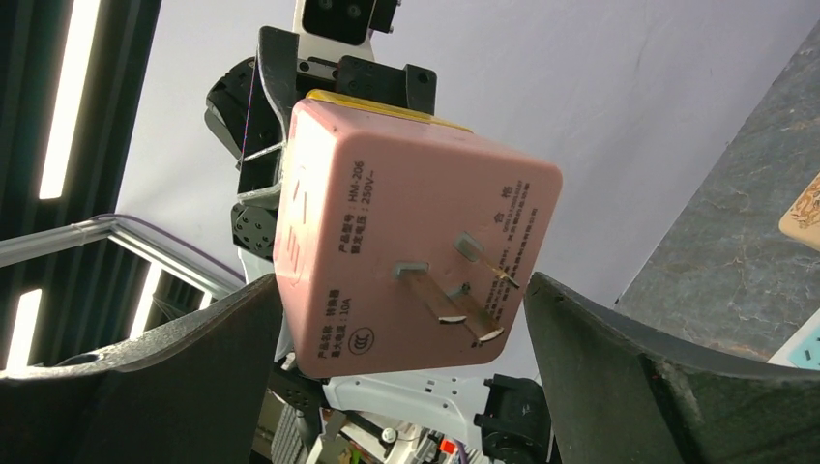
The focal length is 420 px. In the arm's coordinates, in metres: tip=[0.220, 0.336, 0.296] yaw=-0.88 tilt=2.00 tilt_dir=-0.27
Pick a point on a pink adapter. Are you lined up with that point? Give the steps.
Pink adapter: at (417, 205)
Where the gripper would land, going straight down: below the image
Error right in the image ~ 0.014 m
Error up in the image ~ -0.063 m, after correcting for the viewing angle (in raw pixels, the point is above the landing spot)
Image right, in the arm's axes = (cos(yaw), sin(yaw)) = (cos(-0.88), sin(-0.88)) = (0.637, -0.771)
Image up, in the arm's axes = (-sin(yaw), cos(yaw)) = (0.771, 0.637)
Move = error right * image right + error up * image up = 0.014 * (0.637, -0.771) + (-0.063) * (0.771, 0.637) = (-0.040, -0.051) m
New position = tip + move = (0.220, 0.336) + (-0.040, -0.051) = (0.180, 0.285) m
Length of the move = sqrt((-0.040)**2 + (-0.051)**2) = 0.065 m
Lined up (within 0.02 m)? 0.065 >= 0.02, so no
